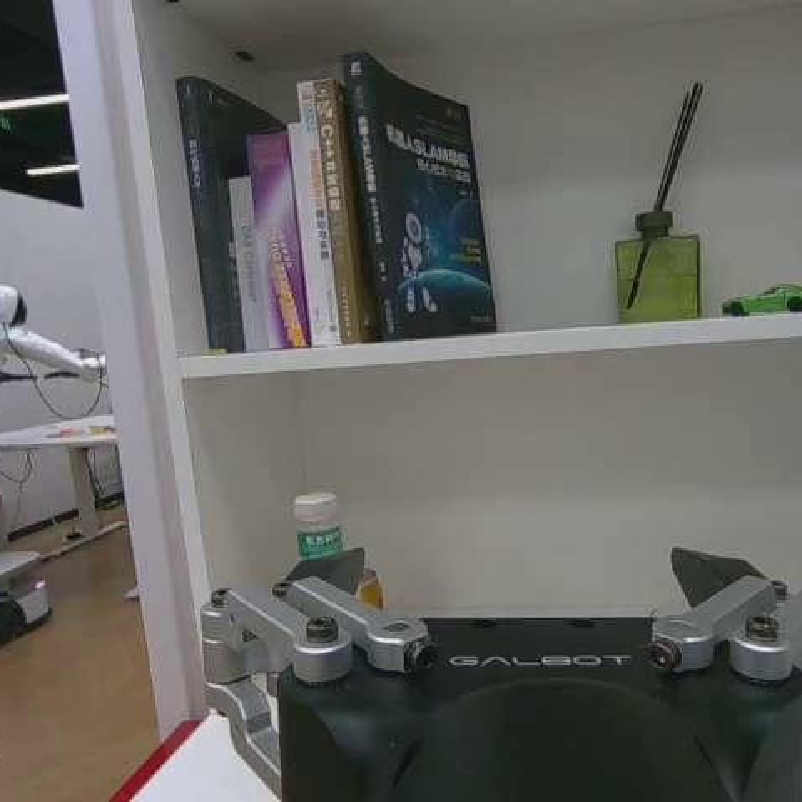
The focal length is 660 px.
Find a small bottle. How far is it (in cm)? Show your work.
Pixel: (659, 288)
Endpoints: (617, 266), (699, 266)
Apparent span = 699 − 617 = 82 px
True span ≈ 8.5 cm
Depth = focal length × true span / apparent span = 660 × 8.5 / 82 = 68.4 cm
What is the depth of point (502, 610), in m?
0.824
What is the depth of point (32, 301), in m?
3.846
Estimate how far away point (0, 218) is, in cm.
415.2
